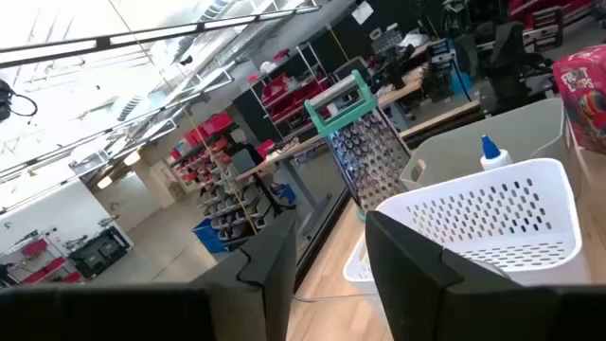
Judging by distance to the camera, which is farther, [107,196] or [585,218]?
[107,196]

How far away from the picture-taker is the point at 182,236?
15.539 ft

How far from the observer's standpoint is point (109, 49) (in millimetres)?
2737

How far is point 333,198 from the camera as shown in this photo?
3.37 metres

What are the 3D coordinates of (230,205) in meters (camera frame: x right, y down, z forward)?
(-0.806, 0.341, 3.299)

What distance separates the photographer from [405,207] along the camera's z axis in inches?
15.21

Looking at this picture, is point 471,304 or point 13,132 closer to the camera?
point 471,304

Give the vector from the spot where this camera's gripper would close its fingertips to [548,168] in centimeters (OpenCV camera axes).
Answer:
(21.4, -2.4, 17.0)

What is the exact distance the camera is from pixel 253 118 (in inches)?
196.60

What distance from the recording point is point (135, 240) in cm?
486.2

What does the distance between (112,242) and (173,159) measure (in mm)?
2240

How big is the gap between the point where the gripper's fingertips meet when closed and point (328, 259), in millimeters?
444

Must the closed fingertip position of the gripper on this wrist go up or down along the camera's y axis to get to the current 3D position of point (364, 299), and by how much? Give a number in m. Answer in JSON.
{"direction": "down", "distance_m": 0.142}

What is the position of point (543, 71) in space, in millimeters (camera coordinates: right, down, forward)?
(494, -211, 628)

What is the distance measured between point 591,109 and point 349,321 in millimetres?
384

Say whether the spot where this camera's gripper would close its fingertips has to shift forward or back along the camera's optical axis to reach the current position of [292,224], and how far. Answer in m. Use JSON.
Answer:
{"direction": "back", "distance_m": 0.017}

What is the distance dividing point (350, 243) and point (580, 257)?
1.186 ft

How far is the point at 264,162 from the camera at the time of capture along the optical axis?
2.75 m

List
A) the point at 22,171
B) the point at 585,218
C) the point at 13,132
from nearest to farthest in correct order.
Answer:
the point at 585,218
the point at 13,132
the point at 22,171

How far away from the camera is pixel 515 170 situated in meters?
0.30

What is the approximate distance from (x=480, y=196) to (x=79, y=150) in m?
5.43

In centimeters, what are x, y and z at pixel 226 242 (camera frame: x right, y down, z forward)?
(-94.4, 82.3, 367.2)

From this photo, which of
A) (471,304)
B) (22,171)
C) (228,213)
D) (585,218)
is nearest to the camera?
(471,304)

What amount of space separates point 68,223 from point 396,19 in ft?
18.06

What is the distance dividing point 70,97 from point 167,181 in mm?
1704

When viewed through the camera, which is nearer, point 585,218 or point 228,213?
point 585,218

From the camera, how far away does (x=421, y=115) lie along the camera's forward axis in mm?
3201
